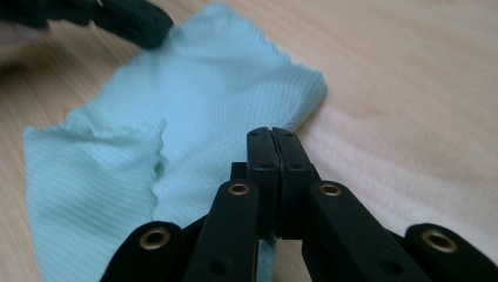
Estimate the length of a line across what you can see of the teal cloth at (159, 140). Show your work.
True size ≈ 16.2 cm
Opposite edges: (32, 229), (284, 55)
Apparent size = √((284 − 32)² + (229 − 55)²) = 306 px
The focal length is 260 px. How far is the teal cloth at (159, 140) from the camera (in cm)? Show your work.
Depth = focal length × true size ÷ apparent size = 260 × 16.2 ÷ 306 = 13.8 cm
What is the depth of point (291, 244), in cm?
11.5
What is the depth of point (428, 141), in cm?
12.4
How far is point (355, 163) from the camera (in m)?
0.125
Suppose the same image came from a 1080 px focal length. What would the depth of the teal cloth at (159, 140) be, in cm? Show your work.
Depth = focal length × true size ÷ apparent size = 1080 × 16.2 ÷ 306 = 57.2 cm
